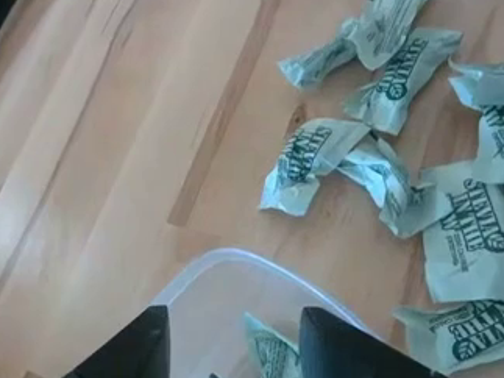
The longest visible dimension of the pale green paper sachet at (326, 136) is 4.8 cm.
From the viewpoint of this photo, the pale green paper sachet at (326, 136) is 21.8 cm away.
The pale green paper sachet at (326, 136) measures 2.2 cm across.
